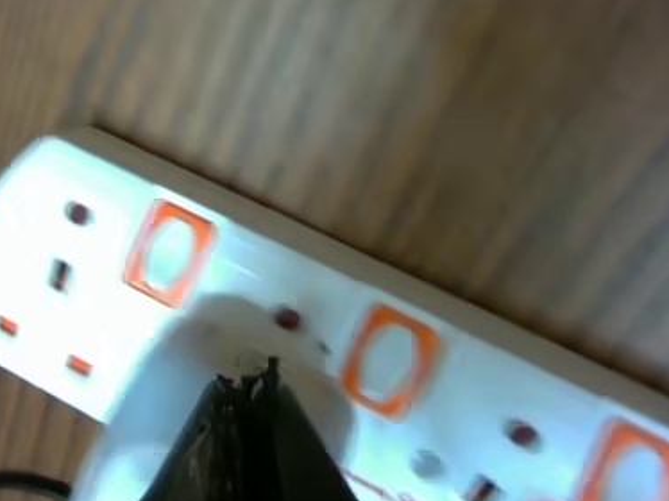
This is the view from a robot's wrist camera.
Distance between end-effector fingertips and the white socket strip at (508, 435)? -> 6.0 centimetres.
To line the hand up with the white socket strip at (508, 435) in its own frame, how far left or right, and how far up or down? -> Right: 5.2 centimetres / down: 2.4 centimetres.
